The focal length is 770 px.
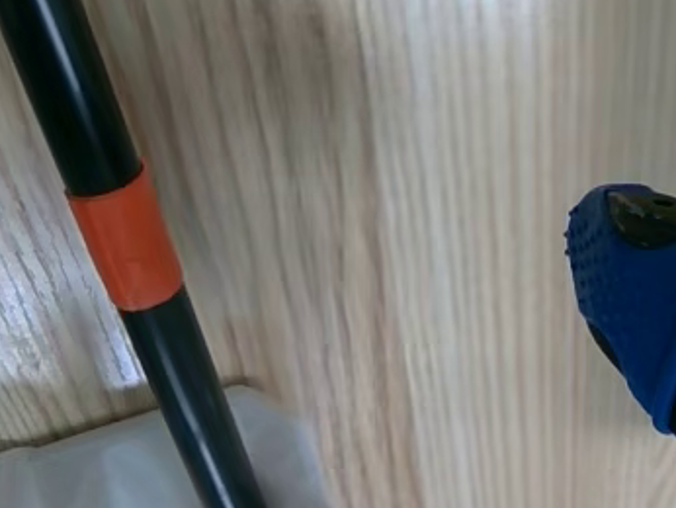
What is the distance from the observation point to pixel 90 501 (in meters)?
0.164

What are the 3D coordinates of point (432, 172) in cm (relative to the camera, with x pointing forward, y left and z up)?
(15.9, -2.0, 1.7)

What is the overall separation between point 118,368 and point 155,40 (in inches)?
2.91

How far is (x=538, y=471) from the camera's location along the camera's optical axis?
0.771 feet

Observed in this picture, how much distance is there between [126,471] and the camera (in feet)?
0.550

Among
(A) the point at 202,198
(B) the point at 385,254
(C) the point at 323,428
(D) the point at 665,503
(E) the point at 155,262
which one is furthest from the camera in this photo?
(D) the point at 665,503

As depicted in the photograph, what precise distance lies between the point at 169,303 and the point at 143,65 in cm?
4.1

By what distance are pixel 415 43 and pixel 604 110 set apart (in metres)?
0.049

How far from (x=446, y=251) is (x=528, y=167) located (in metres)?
0.026

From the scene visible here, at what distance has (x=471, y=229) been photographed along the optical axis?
0.171m

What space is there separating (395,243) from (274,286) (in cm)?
2.8

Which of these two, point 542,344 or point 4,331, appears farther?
point 542,344

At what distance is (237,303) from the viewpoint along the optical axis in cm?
16.5

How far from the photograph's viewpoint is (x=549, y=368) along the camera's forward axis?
20.8 centimetres

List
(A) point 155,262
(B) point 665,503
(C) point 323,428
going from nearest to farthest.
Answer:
(A) point 155,262, (C) point 323,428, (B) point 665,503

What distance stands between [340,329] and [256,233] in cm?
3.5

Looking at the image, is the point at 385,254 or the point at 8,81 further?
the point at 385,254

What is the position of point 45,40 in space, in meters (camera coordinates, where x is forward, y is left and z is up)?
(0.099, 0.039, 0.029)

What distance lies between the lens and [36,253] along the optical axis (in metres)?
0.144

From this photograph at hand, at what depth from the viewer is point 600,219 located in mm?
97

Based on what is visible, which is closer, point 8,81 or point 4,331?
point 8,81

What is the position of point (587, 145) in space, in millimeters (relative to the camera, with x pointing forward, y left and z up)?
(166, -54, 24)

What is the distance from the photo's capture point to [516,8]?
0.466 ft
